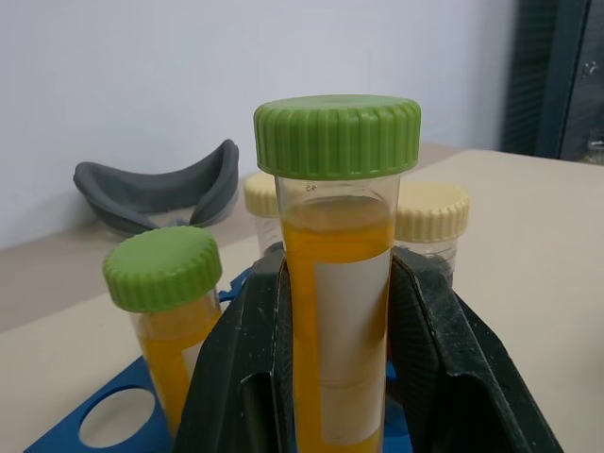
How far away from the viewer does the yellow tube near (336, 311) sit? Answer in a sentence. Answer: From where the picture was taken, the yellow tube near (336, 311) is about 0.083m away.
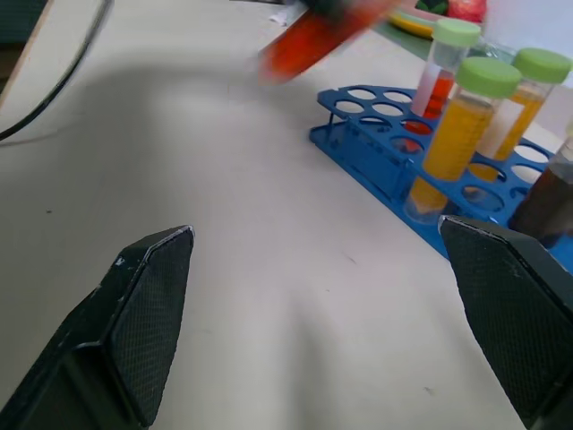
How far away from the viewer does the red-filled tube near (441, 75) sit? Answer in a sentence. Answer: From where the picture was taken, the red-filled tube near (441, 75) is about 0.296m away.
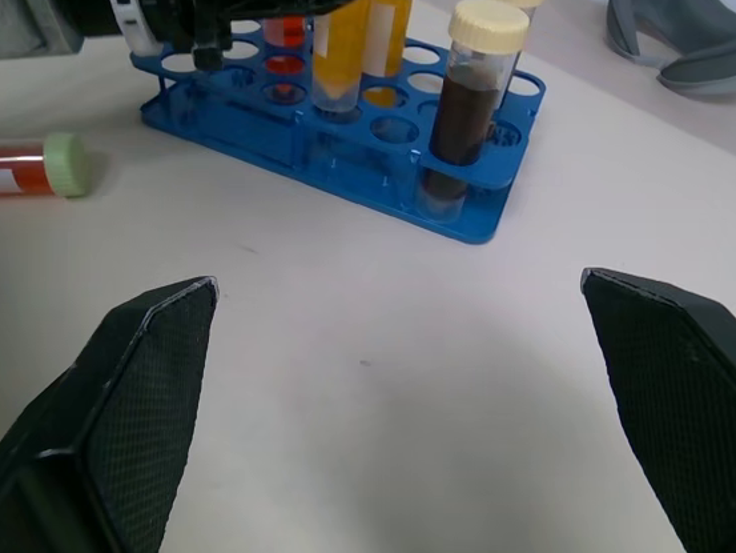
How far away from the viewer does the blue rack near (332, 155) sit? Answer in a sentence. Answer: From where the picture was taken, the blue rack near (332, 155) is about 0.323m away.
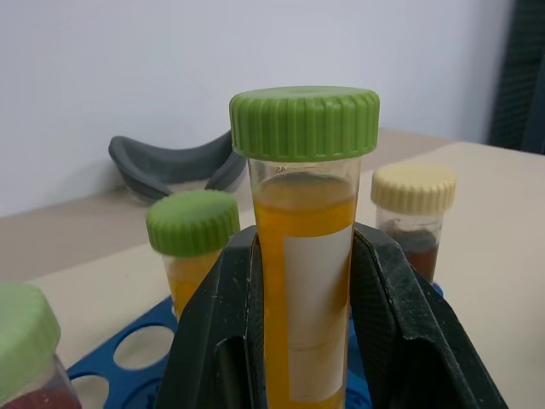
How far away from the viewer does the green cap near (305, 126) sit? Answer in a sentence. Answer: From where the picture was taken, the green cap near (305, 126) is about 0.069m away.
